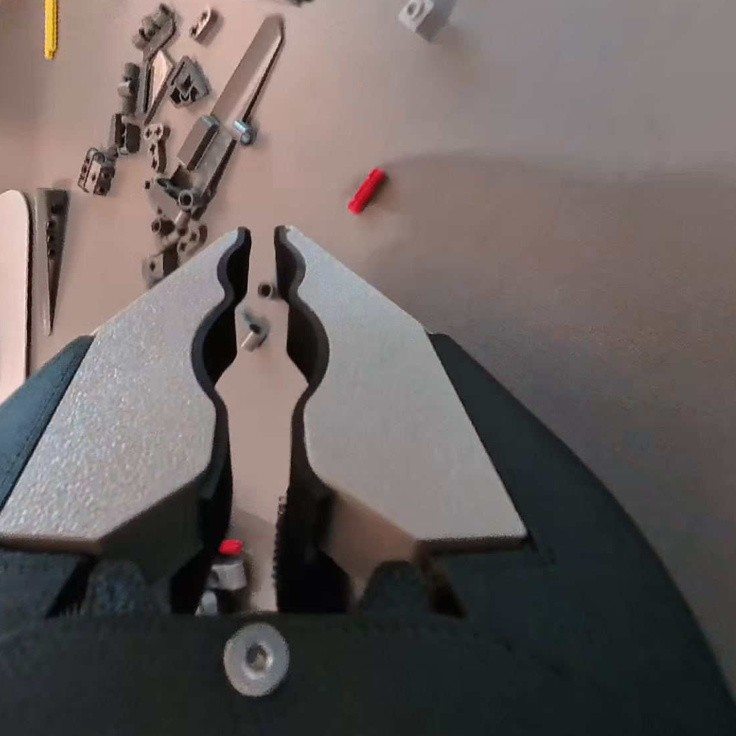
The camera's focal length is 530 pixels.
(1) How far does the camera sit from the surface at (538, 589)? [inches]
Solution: 2.7
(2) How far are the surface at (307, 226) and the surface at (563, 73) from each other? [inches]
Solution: 3.4
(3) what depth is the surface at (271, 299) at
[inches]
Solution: 7.3
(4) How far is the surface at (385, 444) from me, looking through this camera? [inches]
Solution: 3.1
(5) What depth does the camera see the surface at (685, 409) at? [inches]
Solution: 5.2
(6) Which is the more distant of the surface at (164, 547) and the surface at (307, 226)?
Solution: surface at (307, 226)
